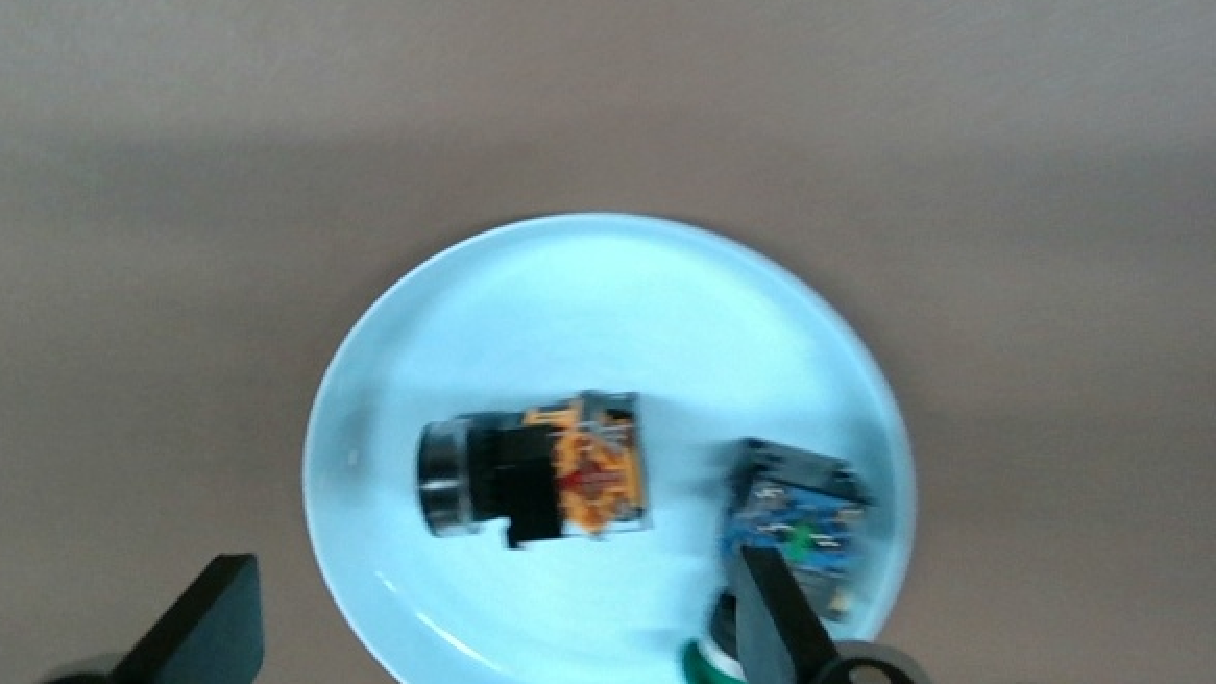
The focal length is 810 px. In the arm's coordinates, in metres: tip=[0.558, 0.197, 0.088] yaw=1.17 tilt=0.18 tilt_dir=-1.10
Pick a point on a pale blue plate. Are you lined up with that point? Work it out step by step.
Pale blue plate: at (570, 303)
Going straight down, the gripper lands at: (552, 408)
Error right in the image ≈ 0.005 m
Error up in the image ≈ 0.028 m
Image right, in the arm's axes = (cos(yaw), sin(yaw)) = (cos(1.17), sin(1.17)) = (0.390, 0.921)
Image up, in the arm's axes = (-sin(yaw), cos(yaw)) = (-0.921, 0.390)
Move = error right * image right + error up * image up = 0.005 * (0.390, 0.921) + 0.028 * (-0.921, 0.390) = (-0.024, 0.016) m
New position = tip + move = (0.558, 0.197) + (-0.024, 0.016) = (0.534, 0.213) m
Length of the move = sqrt((-0.024)^2 + 0.016^2) = 0.029 m
Lined up (within 0.02 m)? 0.029 >= 0.02, so no
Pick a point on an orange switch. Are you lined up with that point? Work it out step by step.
Orange switch: at (539, 472)
Going straight down, the gripper lands at: (552, 408)
Error right in the image ≈ -0.003 m
Error up in the image ≈ -0.014 m
Image right, in the arm's axes = (cos(yaw), sin(yaw)) = (cos(1.17), sin(1.17)) = (0.390, 0.921)
Image up, in the arm's axes = (-sin(yaw), cos(yaw)) = (-0.921, 0.390)
Move = error right * image right + error up * image up = -0.003 * (0.390, 0.921) + (-0.014) * (-0.921, 0.390) = (0.012, -0.008) m
New position = tip + move = (0.558, 0.197) + (0.012, -0.008) = (0.570, 0.189) m
Length of the move = sqrt(0.012^2 + (-0.008)^2) = 0.014 m
Lined up (within 0.02 m)? 0.014 < 0.02, so yes
